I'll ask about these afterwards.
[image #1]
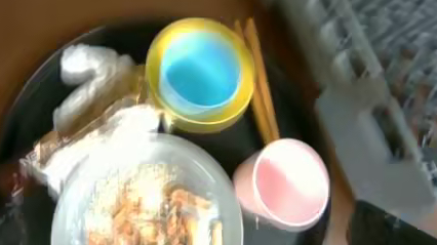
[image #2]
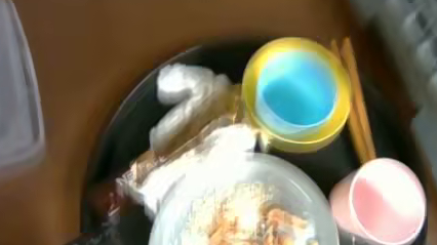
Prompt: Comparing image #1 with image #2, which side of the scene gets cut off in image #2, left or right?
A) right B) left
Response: A)

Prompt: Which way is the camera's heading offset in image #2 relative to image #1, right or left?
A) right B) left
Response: B)

